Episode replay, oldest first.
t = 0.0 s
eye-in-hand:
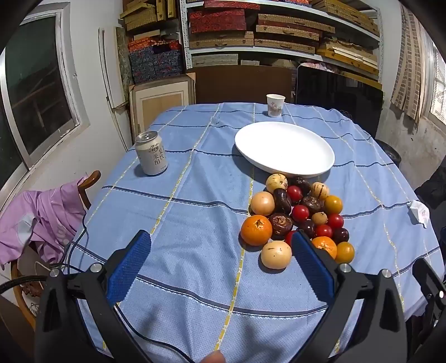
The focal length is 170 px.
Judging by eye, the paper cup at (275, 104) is 56 cm from the camera.
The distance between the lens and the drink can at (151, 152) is 34 cm.
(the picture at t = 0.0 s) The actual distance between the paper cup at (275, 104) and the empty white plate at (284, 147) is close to 24 cm.
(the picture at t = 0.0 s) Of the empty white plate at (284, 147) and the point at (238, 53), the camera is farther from the point at (238, 53).
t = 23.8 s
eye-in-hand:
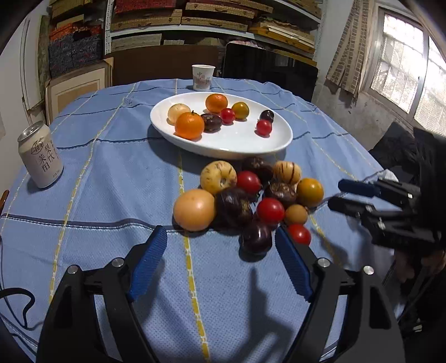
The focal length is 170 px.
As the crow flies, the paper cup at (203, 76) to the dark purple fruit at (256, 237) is 49 cm.
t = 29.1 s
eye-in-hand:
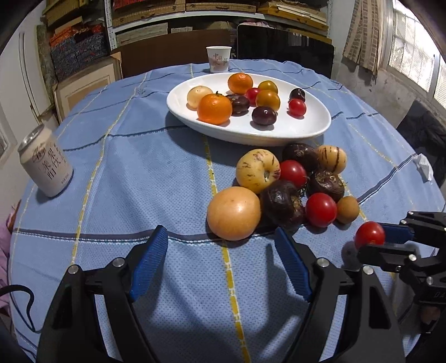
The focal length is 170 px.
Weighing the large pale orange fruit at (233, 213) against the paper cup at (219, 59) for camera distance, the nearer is the large pale orange fruit.
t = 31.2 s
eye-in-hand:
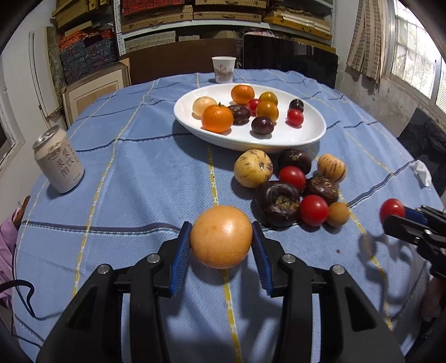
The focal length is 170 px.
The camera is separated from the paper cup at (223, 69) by 42 cm.
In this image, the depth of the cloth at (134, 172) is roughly 20 cm.
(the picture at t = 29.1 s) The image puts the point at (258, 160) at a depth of 14 cm.
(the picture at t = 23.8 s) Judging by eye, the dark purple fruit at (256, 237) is 14 cm from the camera.
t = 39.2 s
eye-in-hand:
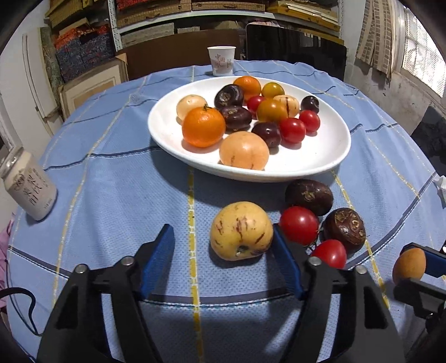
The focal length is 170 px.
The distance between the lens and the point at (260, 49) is 92 cm.
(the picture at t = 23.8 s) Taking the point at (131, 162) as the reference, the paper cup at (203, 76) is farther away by 23 cm.
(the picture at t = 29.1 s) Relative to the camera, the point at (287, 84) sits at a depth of 29 cm.
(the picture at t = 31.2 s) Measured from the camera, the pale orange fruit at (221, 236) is 10 cm away.
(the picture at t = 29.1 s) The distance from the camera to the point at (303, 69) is 48 cm.
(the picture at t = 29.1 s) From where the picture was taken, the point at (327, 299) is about 5 cm away.
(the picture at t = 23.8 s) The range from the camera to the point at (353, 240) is 17 cm.
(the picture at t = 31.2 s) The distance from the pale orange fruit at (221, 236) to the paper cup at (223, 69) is 49 cm.
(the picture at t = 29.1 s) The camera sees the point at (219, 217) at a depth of 12 cm.
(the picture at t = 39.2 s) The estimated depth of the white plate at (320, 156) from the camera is 16 cm.
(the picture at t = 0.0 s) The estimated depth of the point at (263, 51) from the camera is 108 cm.
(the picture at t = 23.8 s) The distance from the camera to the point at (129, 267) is 7 cm.
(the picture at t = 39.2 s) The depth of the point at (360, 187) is 15 cm.
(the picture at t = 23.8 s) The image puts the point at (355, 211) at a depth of 13 cm.
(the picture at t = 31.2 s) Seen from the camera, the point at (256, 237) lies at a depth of 10 cm.
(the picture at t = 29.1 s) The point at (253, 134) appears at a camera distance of 16 cm.
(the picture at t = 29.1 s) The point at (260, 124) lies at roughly 21 cm from the camera.
